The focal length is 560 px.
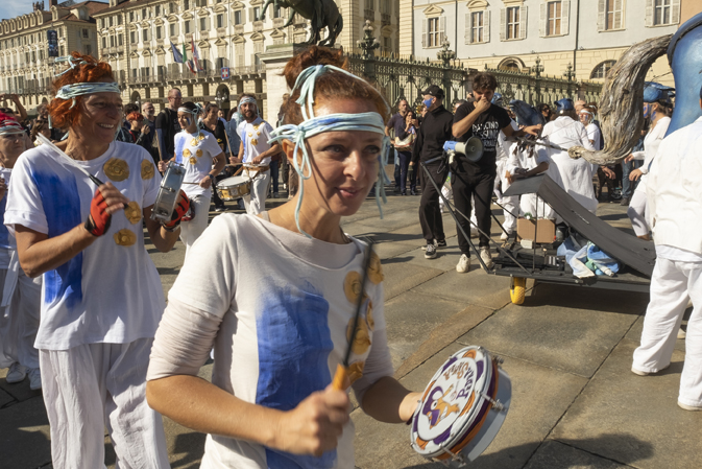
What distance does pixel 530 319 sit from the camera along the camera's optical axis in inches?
201

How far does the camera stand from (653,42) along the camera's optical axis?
19.8 ft

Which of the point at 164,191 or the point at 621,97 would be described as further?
the point at 621,97

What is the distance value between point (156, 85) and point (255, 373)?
60865mm

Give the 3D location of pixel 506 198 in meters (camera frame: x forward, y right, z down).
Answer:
(8.49, 2.32, -0.56)

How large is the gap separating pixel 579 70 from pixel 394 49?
1868 cm

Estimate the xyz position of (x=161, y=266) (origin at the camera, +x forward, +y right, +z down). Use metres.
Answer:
(7.06, -2.41, 0.39)

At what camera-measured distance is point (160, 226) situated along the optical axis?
253 cm

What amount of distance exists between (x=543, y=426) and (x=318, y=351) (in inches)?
101

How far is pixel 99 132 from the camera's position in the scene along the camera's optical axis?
2.51 metres

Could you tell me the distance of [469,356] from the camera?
152 centimetres

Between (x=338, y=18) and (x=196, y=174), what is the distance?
6788 millimetres

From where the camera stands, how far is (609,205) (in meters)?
11.3

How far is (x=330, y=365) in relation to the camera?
1.43 m

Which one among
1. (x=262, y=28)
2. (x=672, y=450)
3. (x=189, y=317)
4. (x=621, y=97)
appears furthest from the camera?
(x=262, y=28)

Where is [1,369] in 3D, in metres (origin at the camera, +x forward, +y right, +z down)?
(4.38, -2.73, 1.04)

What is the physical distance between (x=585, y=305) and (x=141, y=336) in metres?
4.28

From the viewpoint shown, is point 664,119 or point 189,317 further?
point 664,119

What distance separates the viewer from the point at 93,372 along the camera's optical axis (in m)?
2.41

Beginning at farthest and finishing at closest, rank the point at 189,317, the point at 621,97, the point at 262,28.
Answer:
the point at 262,28 → the point at 621,97 → the point at 189,317

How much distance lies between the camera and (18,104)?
4.60m

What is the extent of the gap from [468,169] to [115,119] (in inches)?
181

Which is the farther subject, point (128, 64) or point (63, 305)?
point (128, 64)
